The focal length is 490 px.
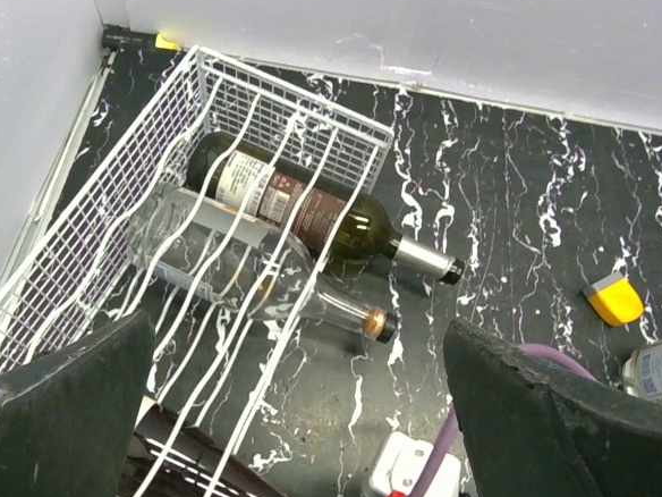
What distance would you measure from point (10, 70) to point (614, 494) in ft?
1.888

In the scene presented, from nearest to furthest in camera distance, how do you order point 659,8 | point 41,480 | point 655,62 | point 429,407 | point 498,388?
1. point 41,480
2. point 498,388
3. point 429,407
4. point 659,8
5. point 655,62

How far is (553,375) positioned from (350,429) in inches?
15.69

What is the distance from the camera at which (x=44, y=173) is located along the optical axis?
0.541 metres

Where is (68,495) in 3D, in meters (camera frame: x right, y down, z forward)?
(-0.052, 0.049, 0.092)

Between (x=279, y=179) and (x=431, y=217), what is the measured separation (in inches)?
7.85

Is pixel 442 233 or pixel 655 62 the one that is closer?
pixel 442 233

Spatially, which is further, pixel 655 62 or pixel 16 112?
pixel 655 62

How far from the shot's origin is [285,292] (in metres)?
0.456

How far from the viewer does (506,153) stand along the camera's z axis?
641mm

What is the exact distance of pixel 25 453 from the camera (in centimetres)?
7.7

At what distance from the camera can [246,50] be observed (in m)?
0.656

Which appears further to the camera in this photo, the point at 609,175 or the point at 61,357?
the point at 609,175

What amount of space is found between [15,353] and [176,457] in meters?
0.206

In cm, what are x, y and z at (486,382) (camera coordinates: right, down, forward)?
(3.6, 3.1, 11.4)

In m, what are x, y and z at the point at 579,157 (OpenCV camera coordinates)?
(0.323, -0.118, 0.656)

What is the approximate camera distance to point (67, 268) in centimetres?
45.5

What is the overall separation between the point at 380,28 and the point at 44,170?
437 millimetres

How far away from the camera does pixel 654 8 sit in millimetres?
573

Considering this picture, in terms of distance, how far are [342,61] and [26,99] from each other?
1.254ft

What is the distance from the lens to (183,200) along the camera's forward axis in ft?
1.488

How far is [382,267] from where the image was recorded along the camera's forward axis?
54.4 cm

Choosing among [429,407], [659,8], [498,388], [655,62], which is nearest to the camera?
[498,388]
